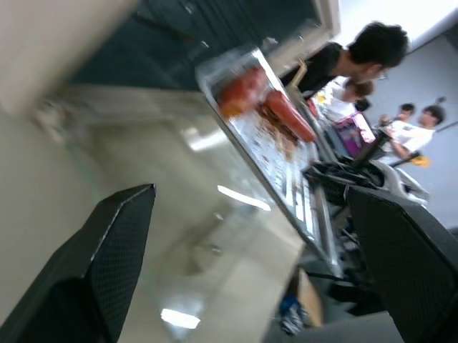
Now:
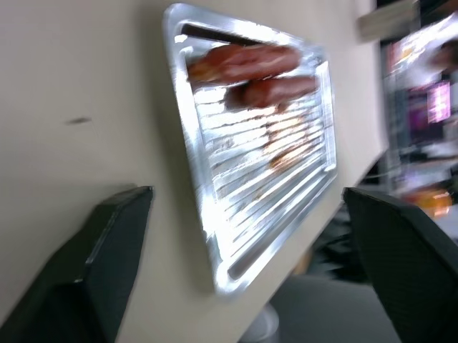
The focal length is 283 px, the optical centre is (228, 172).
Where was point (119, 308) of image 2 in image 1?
on the gripper
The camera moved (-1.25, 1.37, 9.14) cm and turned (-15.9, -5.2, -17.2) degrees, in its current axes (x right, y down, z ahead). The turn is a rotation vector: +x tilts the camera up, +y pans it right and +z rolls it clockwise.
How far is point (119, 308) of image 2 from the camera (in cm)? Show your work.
Same point in image 1: it moves with the camera, so can't triangulate
Depth by eye ~ 7.0 cm
